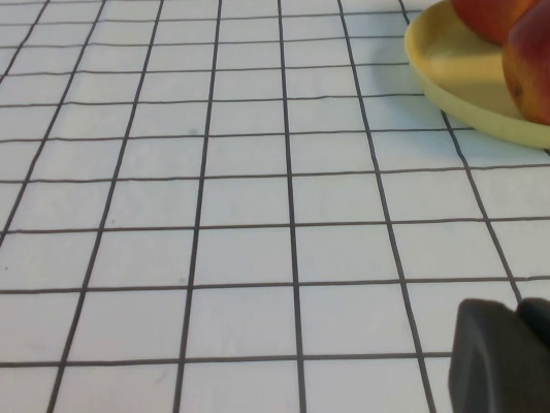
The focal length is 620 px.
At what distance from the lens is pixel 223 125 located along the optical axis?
391 mm

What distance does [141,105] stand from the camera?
41.2 centimetres

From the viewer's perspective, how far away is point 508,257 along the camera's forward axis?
0.968 feet

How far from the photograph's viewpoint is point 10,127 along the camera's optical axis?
0.400 metres

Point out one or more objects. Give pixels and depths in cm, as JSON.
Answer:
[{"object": "yellow plate", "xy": [446, 71], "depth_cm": 42.3}]

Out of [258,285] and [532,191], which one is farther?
[532,191]

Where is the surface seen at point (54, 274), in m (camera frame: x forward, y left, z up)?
(0.300, 0.106, -0.033)

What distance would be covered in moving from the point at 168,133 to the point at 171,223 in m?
0.083

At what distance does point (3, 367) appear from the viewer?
26.1cm

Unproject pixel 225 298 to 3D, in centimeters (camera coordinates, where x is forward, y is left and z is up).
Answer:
(28.3, 2.3, -4.2)

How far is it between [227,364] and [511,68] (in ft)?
0.747

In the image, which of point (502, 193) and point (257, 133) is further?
point (257, 133)

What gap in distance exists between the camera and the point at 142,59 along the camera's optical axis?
46.2cm

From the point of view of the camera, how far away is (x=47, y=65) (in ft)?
1.510

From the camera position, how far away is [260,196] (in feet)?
1.104

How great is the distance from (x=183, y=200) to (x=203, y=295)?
70mm

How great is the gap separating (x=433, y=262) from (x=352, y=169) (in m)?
0.080

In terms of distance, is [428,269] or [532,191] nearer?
[428,269]
